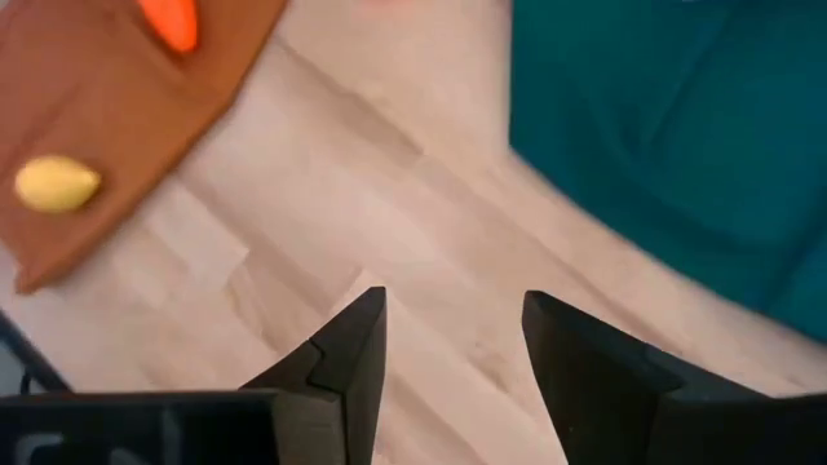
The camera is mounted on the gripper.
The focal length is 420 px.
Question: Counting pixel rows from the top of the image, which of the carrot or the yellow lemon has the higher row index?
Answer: the yellow lemon

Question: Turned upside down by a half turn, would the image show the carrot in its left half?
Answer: no

